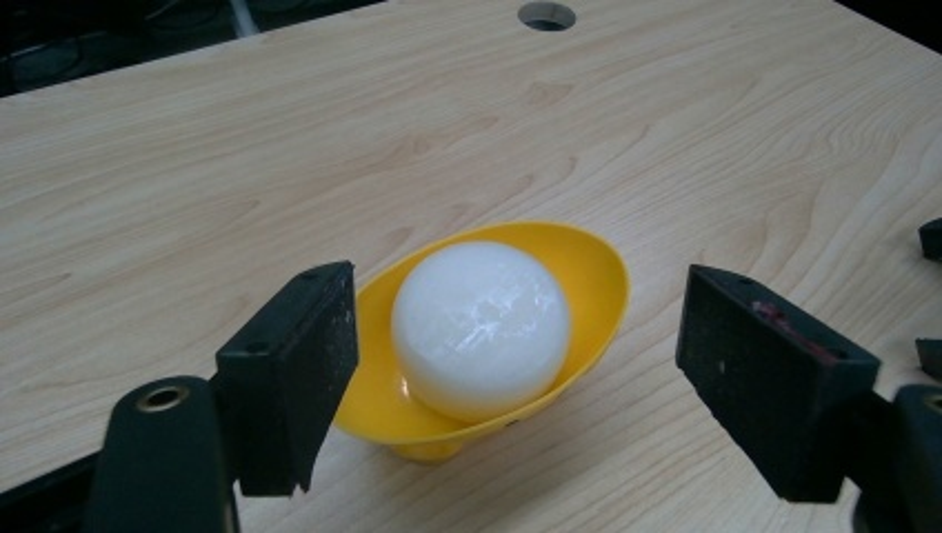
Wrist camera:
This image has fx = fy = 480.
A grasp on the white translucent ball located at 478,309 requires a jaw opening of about 6.2cm.
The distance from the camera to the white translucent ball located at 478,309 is 16.8cm.
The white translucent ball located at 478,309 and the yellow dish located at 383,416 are 5.2cm apart.
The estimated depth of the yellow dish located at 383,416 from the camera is 17.4cm.
